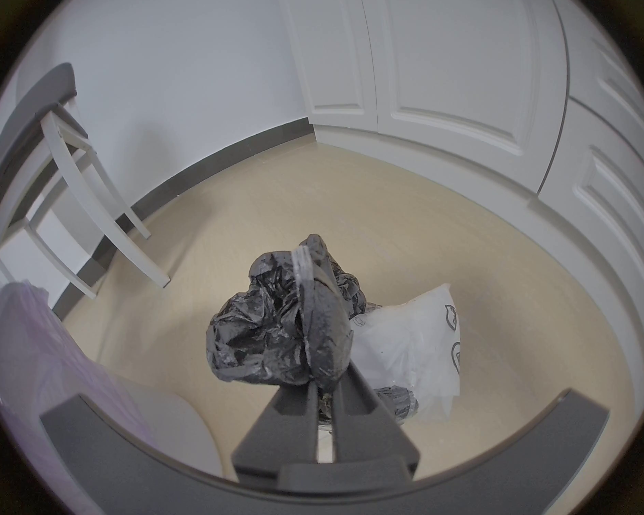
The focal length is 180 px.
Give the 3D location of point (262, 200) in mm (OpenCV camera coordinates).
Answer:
(-158, -152, 443)

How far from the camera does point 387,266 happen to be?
0.247 meters

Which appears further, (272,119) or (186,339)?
(272,119)

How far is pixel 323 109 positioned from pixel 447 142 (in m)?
0.470

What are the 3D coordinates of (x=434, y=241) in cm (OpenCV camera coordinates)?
(18.4, -2.7, 26.0)

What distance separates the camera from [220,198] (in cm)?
51.7

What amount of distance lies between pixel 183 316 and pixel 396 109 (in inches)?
24.07

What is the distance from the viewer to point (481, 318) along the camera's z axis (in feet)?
0.553

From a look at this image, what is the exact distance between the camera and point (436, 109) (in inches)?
9.67

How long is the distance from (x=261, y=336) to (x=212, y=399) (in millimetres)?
205

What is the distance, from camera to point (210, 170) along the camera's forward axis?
71.2cm

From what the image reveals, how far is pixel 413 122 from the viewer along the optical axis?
304 millimetres

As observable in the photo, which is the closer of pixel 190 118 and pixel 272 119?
pixel 190 118

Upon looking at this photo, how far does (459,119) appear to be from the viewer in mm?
222

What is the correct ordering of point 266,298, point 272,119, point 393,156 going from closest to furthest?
point 266,298 < point 393,156 < point 272,119

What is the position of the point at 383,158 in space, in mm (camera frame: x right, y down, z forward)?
(184, -295, 470)

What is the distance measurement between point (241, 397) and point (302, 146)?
34.07 inches

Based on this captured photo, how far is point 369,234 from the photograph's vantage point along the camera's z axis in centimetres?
29.4

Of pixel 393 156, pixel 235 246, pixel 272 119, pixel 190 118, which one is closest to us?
pixel 235 246

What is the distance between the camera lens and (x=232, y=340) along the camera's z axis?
0.063 metres

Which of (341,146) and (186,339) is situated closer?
(186,339)

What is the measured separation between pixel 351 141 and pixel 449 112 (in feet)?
1.197

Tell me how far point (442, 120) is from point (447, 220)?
0.206 metres
